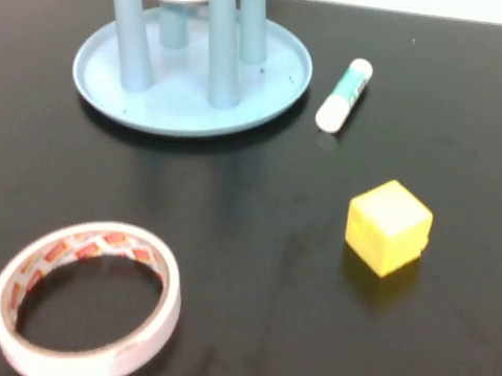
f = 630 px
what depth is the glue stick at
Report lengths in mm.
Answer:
From the look of it, the glue stick is 485 millimetres from the camera.
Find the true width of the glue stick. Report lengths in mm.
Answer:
Side to side, the width of the glue stick is about 20 millimetres.
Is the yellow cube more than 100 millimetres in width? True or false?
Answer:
false
